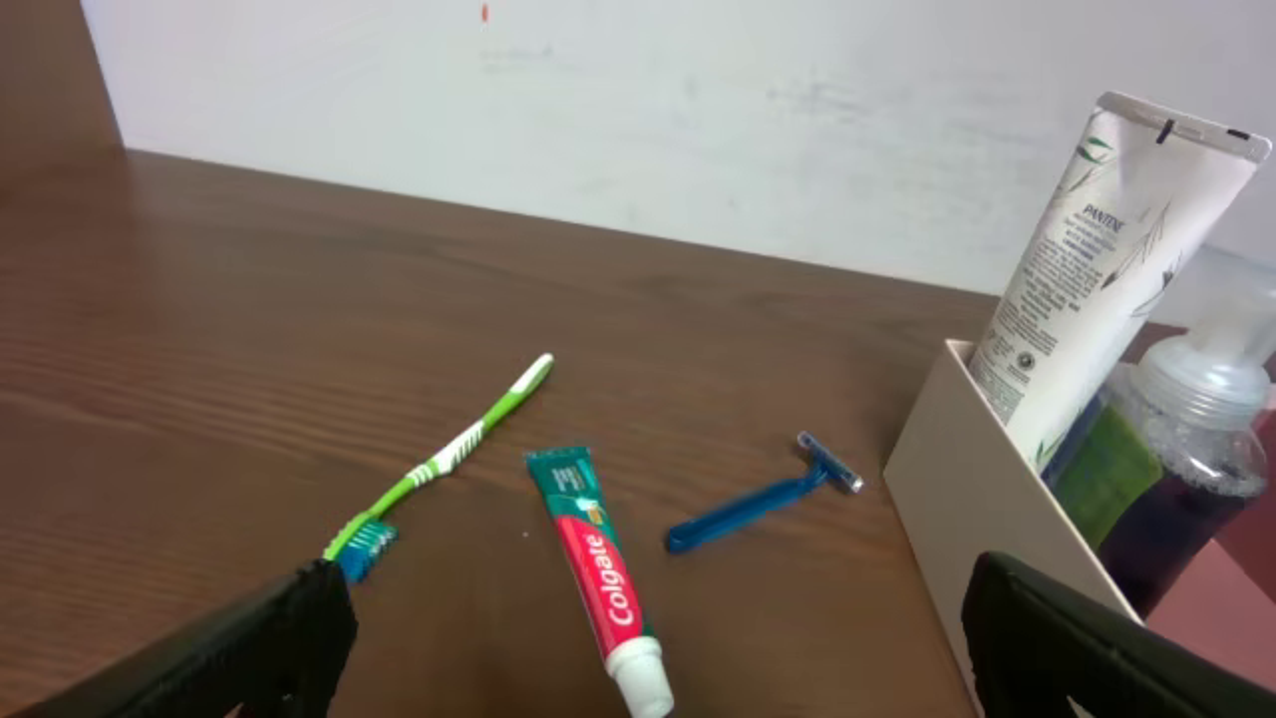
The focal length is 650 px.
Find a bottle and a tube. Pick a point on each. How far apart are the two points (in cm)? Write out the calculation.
Bottle: pixel (1163, 475), depth ≈ 25.2 cm
Tube: pixel (561, 467), depth ≈ 32.4 cm
Gap in the image plane ≈ 24.6 cm
Depth gap = 32.4 - 25.2 = 7.2 cm
Distance = sqrt(gap in the image plane^2 + depth gap^2) = sqrt(24.6^2 + 7.2^2) = 25.6 cm
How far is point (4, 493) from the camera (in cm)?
27.9
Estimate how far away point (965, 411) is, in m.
0.291
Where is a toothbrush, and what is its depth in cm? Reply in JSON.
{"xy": [365, 537], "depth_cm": 27.7}
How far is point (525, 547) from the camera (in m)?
0.295
